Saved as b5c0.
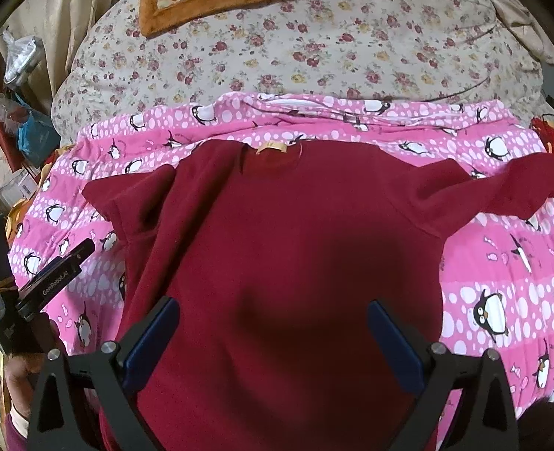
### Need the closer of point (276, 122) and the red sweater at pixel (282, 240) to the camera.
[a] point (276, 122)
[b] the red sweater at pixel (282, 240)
[b] the red sweater at pixel (282, 240)

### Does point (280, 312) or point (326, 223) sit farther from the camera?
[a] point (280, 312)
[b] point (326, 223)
[b] point (326, 223)

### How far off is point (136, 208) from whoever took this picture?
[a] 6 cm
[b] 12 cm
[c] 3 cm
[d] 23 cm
[d] 23 cm

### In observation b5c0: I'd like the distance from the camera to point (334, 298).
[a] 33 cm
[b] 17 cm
[b] 17 cm

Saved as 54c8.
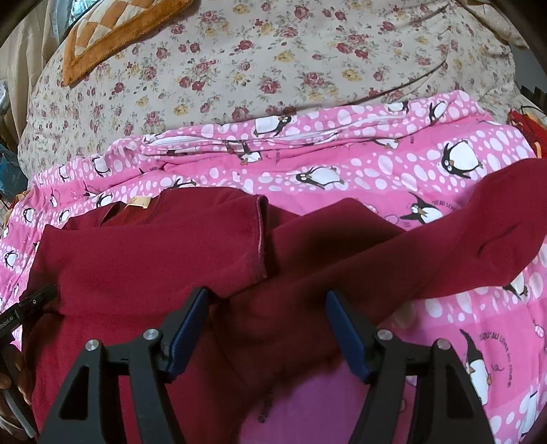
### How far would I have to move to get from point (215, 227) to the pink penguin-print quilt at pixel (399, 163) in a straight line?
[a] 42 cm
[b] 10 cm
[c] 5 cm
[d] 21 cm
[d] 21 cm

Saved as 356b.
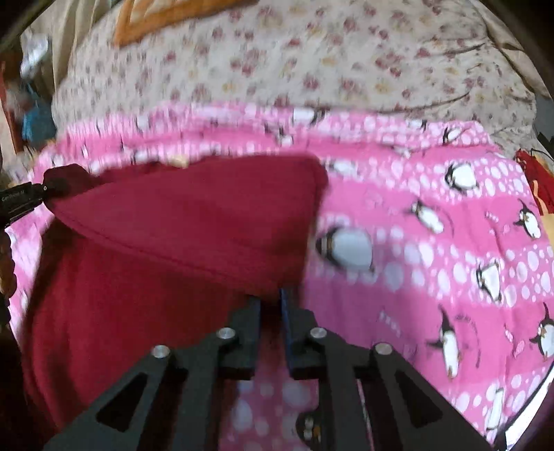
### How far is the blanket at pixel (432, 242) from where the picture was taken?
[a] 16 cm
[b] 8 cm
[a] 16 cm

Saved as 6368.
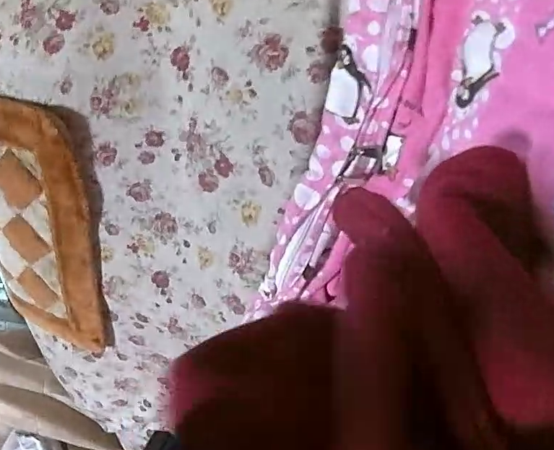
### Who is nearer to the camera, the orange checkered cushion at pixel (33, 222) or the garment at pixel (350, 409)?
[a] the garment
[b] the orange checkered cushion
[a] the garment

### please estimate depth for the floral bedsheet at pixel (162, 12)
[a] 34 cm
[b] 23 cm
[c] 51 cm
[a] 34 cm

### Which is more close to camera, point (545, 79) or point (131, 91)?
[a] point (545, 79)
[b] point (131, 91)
[a] point (545, 79)

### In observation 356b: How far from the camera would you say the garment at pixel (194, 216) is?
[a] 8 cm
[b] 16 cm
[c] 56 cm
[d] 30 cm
[b] 16 cm

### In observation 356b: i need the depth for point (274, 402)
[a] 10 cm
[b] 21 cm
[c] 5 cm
[a] 10 cm

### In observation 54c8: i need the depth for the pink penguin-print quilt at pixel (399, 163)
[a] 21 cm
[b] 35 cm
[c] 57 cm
[a] 21 cm

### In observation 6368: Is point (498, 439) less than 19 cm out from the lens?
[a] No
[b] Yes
[b] Yes

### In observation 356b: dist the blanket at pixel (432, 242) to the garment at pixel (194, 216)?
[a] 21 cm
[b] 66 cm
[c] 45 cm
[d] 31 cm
[a] 21 cm

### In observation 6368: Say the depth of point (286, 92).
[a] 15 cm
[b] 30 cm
[b] 30 cm

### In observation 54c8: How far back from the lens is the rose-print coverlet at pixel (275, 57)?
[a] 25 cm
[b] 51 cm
[a] 25 cm

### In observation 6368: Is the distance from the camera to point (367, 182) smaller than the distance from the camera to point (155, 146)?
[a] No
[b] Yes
[b] Yes

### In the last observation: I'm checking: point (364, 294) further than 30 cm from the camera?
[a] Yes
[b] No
[b] No

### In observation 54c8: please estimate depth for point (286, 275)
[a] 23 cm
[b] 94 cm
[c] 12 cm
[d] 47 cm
[c] 12 cm

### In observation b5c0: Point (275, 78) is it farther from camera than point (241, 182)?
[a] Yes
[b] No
[a] Yes

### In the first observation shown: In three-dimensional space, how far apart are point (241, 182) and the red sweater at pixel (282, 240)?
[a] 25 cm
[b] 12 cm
[b] 12 cm

